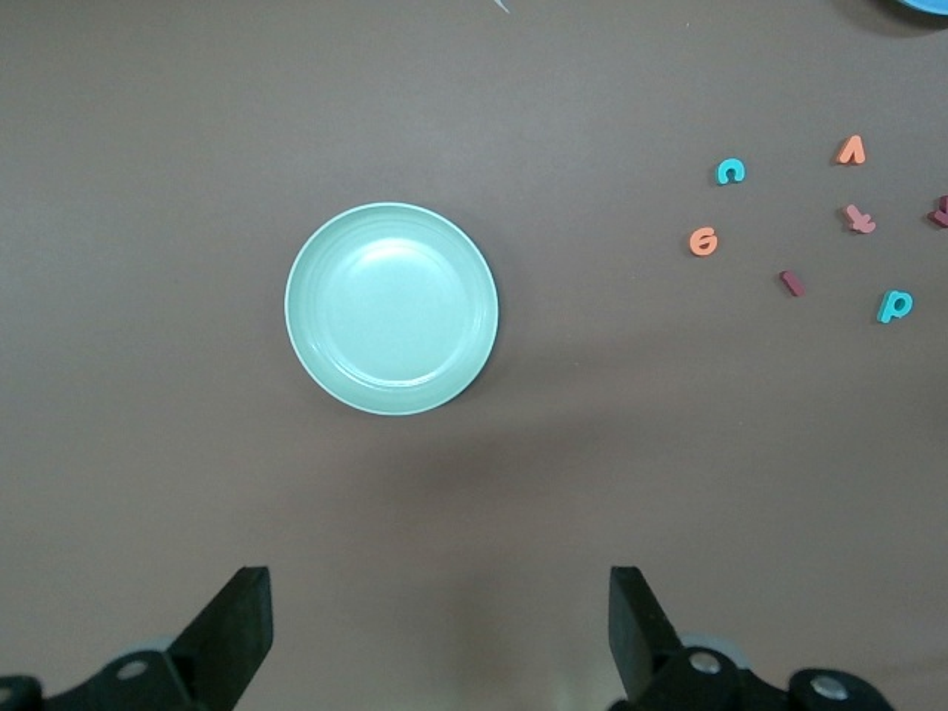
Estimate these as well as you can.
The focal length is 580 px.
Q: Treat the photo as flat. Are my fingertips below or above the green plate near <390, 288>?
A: Below
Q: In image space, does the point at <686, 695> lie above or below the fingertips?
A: Below
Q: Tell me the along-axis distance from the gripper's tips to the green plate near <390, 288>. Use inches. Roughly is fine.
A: About 15 in
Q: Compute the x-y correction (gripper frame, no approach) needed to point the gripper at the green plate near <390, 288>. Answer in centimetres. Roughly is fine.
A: Left 7 cm / up 10 cm
